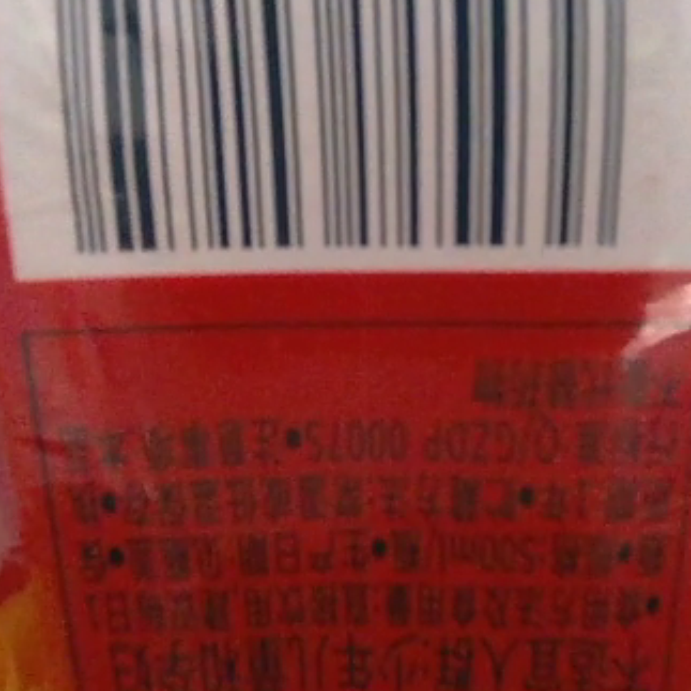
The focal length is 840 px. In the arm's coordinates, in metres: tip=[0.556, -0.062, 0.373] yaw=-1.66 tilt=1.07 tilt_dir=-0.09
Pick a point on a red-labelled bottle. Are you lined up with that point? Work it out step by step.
Red-labelled bottle: pixel (347, 443)
Where the gripper would land, going straight down: (384, 632)
Error right in the picture ≈ -0.002 m
Error up in the picture ≈ -0.001 m
Picture right, in the arm's axes = (cos(yaw), sin(yaw)) = (cos(-1.66), sin(-1.66)) = (-0.089, -0.996)
Picture up, in the arm's axes = (-sin(yaw), cos(yaw)) = (0.996, -0.089)
Move = error right × picture right + error up × picture up = -0.002 × (-0.089, -0.996) + (-0.001) × (0.996, -0.089) = (-0.001, 0.002) m
New position = tip + move = (0.556, -0.062) + (-0.001, 0.002) = (0.555, -0.060) m
Length of the move = √((-0.001)² + 0.002²) = 0.002 m
Lined up (within 0.02 m)? 0.002 < 0.02, so yes
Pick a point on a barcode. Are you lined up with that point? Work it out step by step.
Barcode: pixel (347, 78)
Where the gripper would land, going straight down: (384, 632)
Error right in the picture ≈ -0.001 m
Error up in the picture ≈ 0.015 m
Picture right, in the arm's axes = (cos(yaw), sin(yaw)) = (cos(-1.66), sin(-1.66)) = (-0.089, -0.996)
Picture up, in the arm's axes = (-sin(yaw), cos(yaw)) = (0.996, -0.089)
Move = error right × picture right + error up × picture up = -0.001 × (-0.089, -0.996) + 0.015 × (0.996, -0.089) = (0.015, 0.000) m
New position = tip + move = (0.556, -0.062) + (0.015, 0.000) = (0.571, -0.062) m
Length of the move = √(0.015² + 0.000²) = 0.015 m
Lined up (within 0.02 m)? 0.015 < 0.02, so yes
